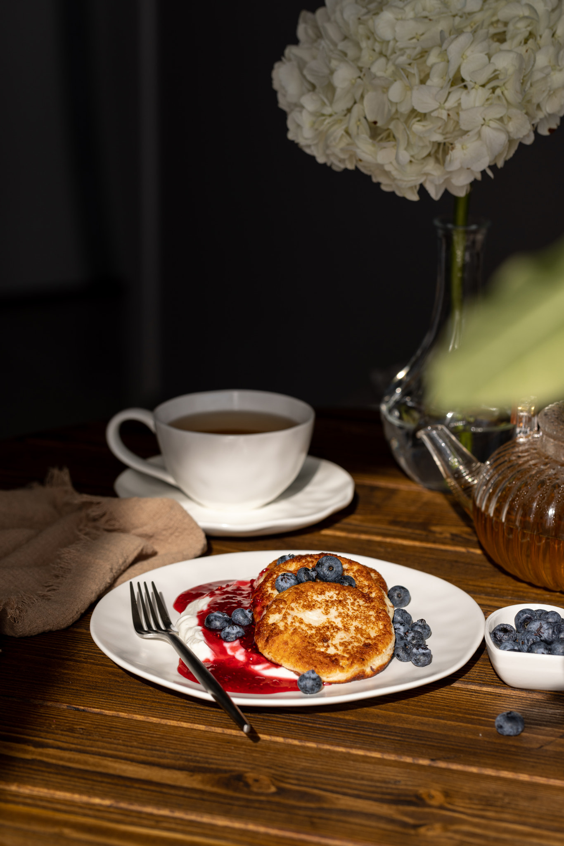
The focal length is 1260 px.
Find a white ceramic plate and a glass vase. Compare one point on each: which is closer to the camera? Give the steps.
White ceramic plate: pixel (395, 678), depth ≈ 66.5 cm
Glass vase: pixel (413, 376), depth ≈ 93.4 cm
Comparison: 66.5 < 93.4
Closer to the camera: white ceramic plate
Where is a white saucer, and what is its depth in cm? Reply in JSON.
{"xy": [267, 519], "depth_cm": 87.5}
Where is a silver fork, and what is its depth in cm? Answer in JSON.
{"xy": [180, 648], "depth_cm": 67.5}
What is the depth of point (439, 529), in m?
0.881
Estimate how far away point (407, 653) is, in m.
0.678
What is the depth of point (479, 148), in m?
0.793
